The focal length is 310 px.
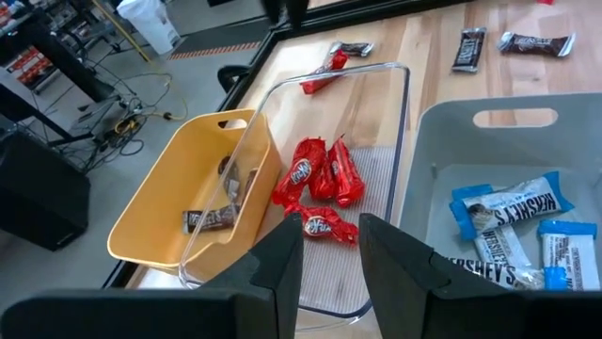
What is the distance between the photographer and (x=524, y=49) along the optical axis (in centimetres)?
36.6

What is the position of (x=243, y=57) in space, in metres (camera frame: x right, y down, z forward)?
(-0.563, -1.062, 2.827)

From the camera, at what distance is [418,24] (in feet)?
1.624

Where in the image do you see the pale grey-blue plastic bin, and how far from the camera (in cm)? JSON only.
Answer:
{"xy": [442, 141], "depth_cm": 28.5}

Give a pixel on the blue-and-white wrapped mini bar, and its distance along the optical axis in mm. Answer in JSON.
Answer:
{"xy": [514, 204], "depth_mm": 240}

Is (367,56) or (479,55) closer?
(479,55)

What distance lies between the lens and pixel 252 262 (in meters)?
0.069

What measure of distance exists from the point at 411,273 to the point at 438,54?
0.445m

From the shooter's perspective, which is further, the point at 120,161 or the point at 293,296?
the point at 120,161

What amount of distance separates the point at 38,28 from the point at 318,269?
11.629 feet

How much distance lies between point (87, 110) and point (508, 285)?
3.945 metres

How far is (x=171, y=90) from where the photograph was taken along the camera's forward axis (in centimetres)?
297.6

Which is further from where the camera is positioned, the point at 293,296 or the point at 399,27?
the point at 399,27

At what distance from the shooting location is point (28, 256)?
2101 millimetres

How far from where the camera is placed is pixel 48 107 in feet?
12.122

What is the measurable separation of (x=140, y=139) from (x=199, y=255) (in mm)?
2683

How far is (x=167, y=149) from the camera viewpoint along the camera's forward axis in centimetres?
39.2

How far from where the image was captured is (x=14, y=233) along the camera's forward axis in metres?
1.855

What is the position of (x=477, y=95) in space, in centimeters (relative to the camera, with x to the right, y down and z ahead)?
(20.6, -9.1, 35.8)
